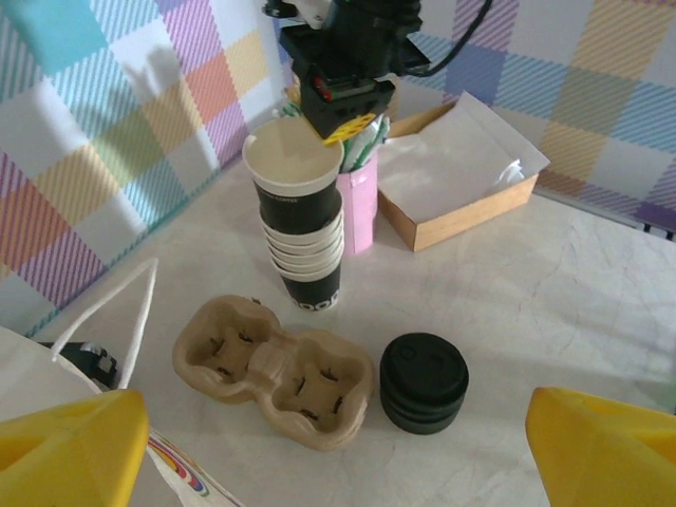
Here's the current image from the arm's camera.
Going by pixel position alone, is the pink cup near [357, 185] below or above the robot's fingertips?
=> Above
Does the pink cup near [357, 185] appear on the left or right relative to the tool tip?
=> Right
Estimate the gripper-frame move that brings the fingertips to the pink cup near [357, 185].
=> 31 mm to the right / 72 mm down / 419 mm forward
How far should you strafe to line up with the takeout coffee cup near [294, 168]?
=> 33 mm to the left
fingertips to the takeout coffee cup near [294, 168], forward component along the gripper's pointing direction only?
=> Approx. 293 mm
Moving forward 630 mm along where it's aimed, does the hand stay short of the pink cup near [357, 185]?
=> No
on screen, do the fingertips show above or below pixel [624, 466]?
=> Above
